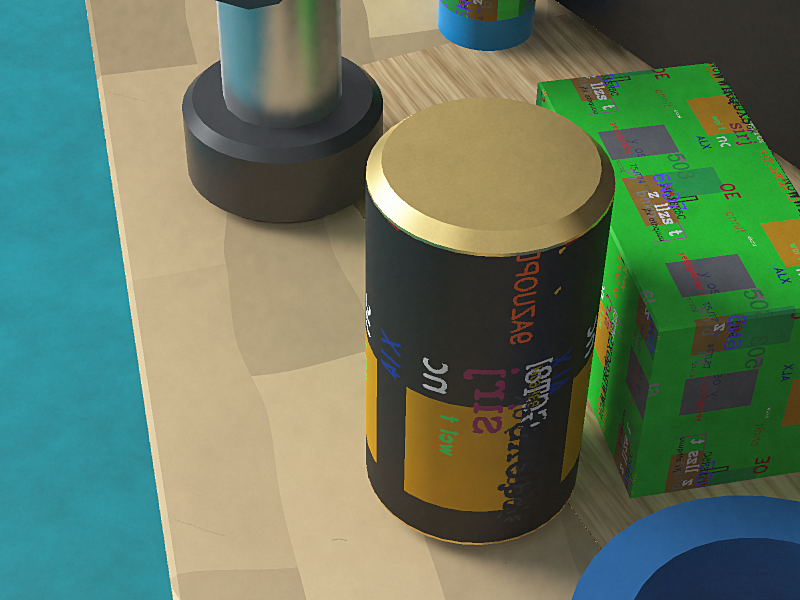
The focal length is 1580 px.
* **the box at pixel [691, 282] depth estimate:** 455 mm
* **the can at pixel [481, 314] depth estimate:** 407 mm
* **pixel [651, 480] depth estimate:** 485 mm
* **pixel [417, 131] depth estimate:** 424 mm
* **pixel [519, 192] depth estimate:** 405 mm
* **pixel [227, 34] depth estimate:** 555 mm
